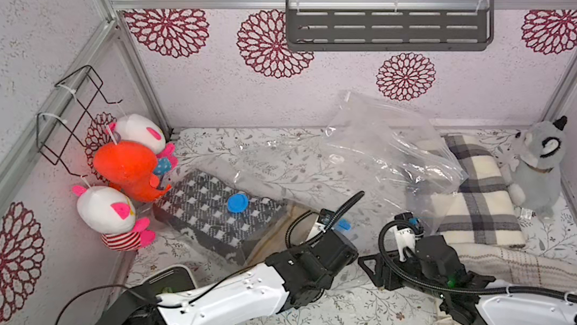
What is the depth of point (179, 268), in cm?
87.1
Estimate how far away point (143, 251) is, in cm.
98.1
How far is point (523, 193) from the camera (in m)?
1.020
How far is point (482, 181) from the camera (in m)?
1.065
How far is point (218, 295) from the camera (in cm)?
51.0
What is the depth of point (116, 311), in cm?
44.9
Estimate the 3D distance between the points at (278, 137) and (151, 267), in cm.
50.1
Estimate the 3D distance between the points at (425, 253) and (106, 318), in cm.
47.1
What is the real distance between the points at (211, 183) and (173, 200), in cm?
9.8
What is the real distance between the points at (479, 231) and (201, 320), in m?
0.712
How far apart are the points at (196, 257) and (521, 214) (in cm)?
82.8
